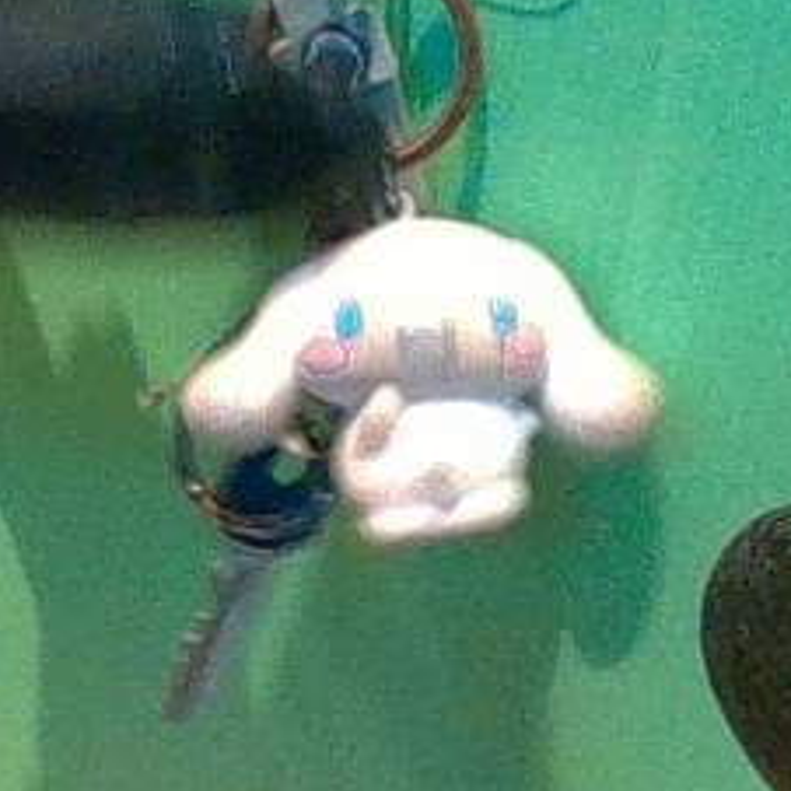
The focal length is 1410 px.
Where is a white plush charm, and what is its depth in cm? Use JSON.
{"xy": [439, 330], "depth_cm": 14.5}
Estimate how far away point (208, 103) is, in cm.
14.3
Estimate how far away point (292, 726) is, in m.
0.235
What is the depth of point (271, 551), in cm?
16.7
